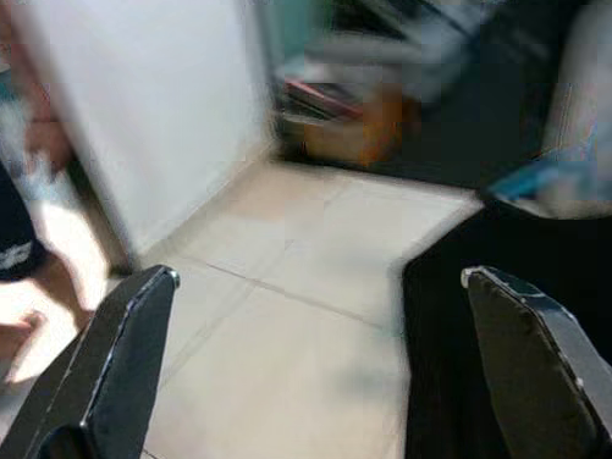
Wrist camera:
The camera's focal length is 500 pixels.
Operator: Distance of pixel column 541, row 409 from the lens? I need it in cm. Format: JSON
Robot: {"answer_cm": 8.0}
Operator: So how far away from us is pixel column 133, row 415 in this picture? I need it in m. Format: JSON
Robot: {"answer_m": 0.082}
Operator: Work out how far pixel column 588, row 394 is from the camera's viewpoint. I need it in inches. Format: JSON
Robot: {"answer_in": 2.8}
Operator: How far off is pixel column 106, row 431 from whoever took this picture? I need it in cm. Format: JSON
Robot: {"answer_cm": 7.1}
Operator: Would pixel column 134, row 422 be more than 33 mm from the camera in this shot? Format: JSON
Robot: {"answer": true}
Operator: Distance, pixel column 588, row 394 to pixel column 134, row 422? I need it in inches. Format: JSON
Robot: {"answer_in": 2.8}
